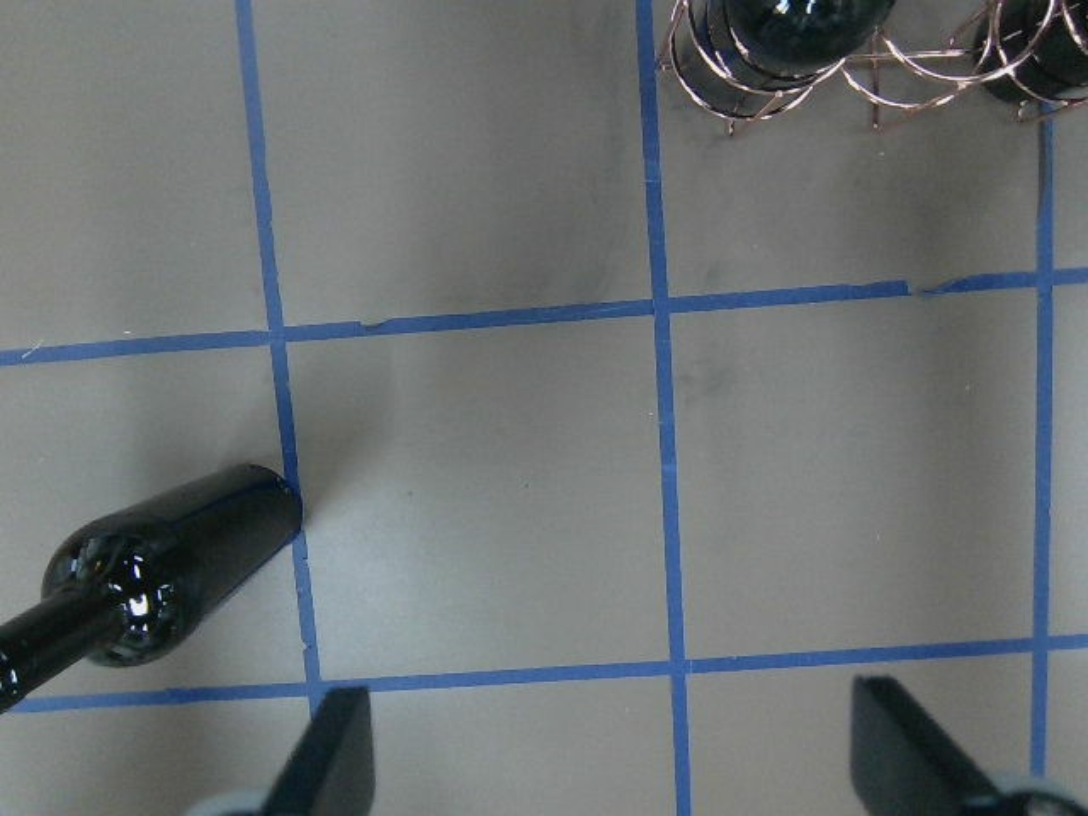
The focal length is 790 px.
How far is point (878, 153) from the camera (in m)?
0.477
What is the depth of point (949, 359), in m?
0.492
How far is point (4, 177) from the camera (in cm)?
49.0
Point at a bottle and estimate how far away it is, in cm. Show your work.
Position in the image: (138, 577)
Endpoints: (113, 513), (168, 650)
Size in pixels = sqrt((168 - 113)^2 + (650 - 513)^2) = 148 px
Actual size ≈ 7.1 cm
Depth = focal length * actual size / size in pixels = 790 * 7.1 / 148 = 37.9 cm
